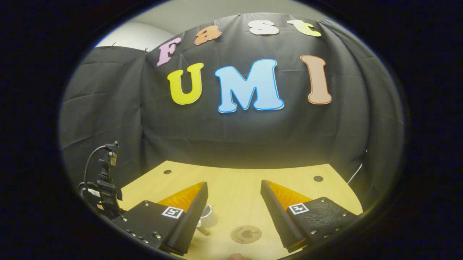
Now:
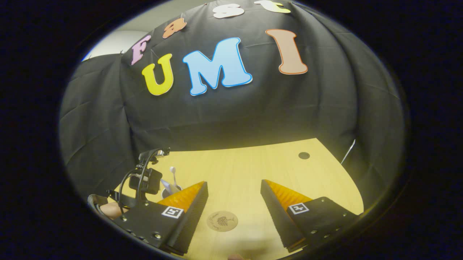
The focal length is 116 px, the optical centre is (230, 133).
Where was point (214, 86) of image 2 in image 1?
[245, 106]
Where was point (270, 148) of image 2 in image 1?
[288, 172]
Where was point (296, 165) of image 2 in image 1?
[311, 187]
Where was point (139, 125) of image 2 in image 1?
[153, 131]
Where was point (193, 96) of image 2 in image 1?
[220, 113]
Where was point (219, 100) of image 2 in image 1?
[247, 121]
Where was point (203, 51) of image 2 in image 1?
[238, 67]
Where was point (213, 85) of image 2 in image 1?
[244, 105]
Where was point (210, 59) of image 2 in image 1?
[245, 78]
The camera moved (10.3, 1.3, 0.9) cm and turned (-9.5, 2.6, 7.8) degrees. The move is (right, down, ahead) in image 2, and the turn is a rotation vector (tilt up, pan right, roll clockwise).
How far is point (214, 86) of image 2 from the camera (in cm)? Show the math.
In image 1: (245, 106)
Lens distortion: too large to triangulate
Depth ≈ 53.9 cm
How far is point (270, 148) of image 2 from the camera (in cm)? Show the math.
In image 1: (288, 172)
Lens distortion: too large to triangulate
Depth ≈ 58.1 cm
